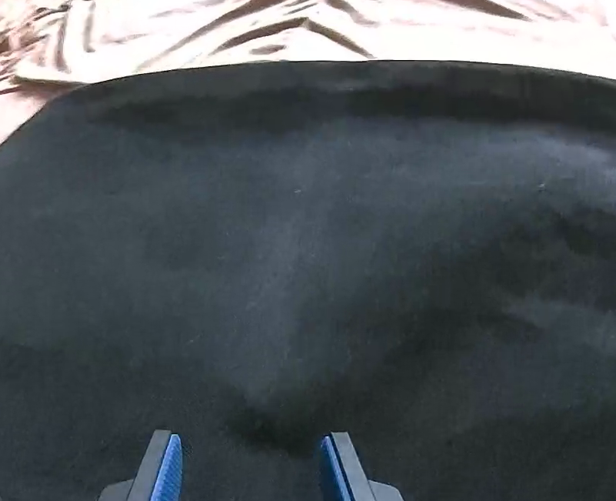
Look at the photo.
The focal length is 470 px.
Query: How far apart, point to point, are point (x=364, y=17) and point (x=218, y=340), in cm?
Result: 37.5 cm
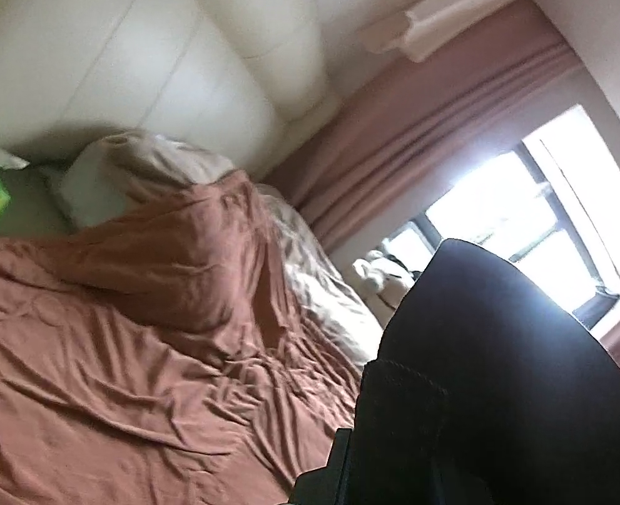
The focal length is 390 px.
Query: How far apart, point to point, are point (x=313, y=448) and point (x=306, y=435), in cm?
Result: 3.0 cm
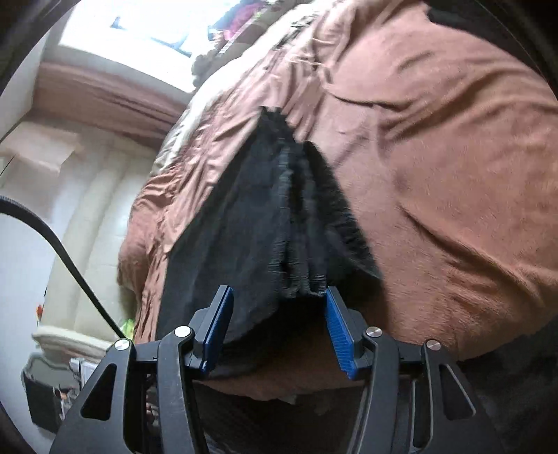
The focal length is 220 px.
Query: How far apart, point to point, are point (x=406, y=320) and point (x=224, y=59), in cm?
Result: 182.9 cm
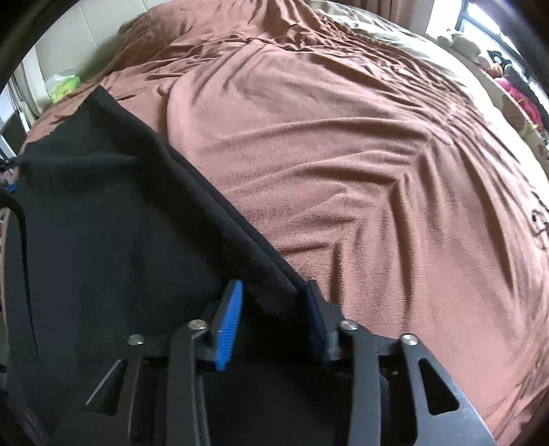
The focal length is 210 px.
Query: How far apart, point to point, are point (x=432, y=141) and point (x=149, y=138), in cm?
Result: 31.9 cm
